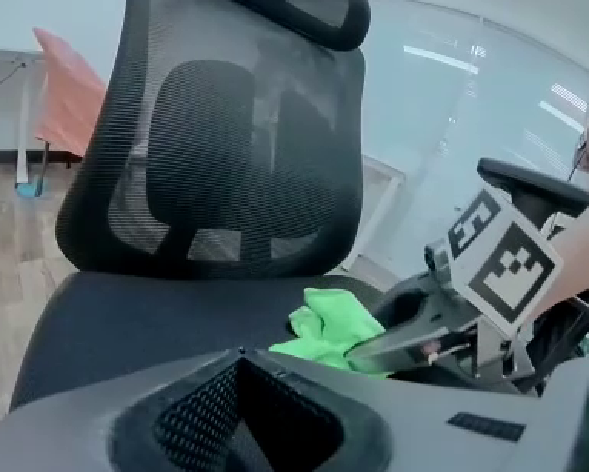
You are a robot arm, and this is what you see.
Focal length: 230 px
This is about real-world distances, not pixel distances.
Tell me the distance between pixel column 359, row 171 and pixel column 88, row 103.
124 centimetres.

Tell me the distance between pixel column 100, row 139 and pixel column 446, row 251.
34 centimetres.

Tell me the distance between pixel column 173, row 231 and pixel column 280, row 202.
17 centimetres.

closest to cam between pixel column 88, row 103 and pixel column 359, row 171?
Pixel column 359, row 171.

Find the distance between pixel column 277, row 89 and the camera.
33 centimetres.

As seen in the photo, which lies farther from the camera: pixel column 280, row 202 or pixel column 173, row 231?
Pixel column 280, row 202.

